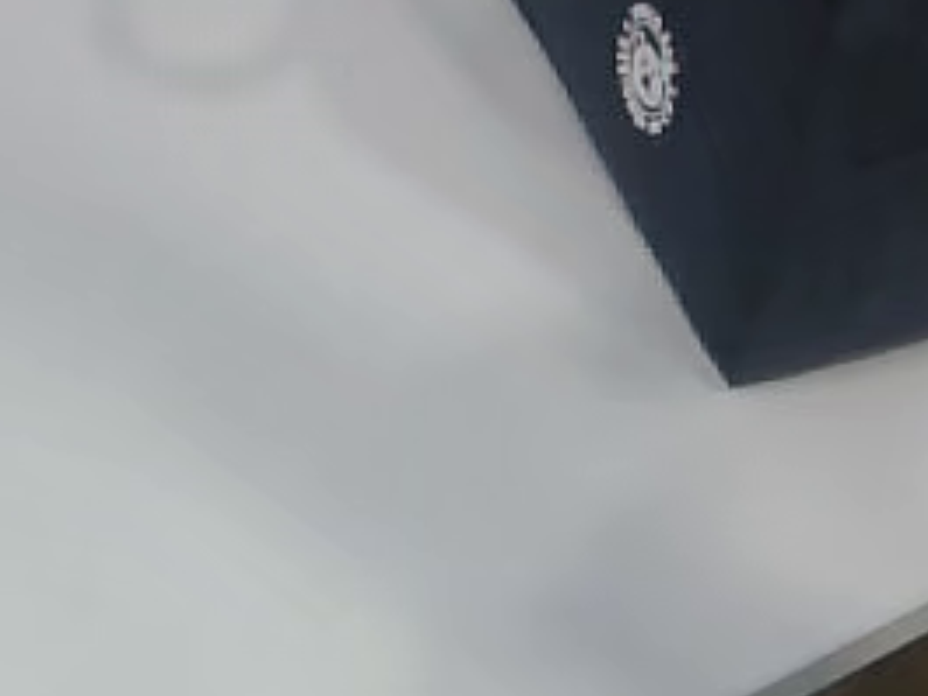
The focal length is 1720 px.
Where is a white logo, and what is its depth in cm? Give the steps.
Position in the image: (642, 43)
Opposite edges: (647, 5), (647, 134)
Size in the image = 134 - 5 = 129 px
Real size ≈ 3.7 cm
Depth = focal length · real size / size in the image = 1720 · 3.7 / 129 = 49.3 cm
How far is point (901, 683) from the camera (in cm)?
133.2
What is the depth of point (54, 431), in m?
0.484
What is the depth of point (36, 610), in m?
0.447
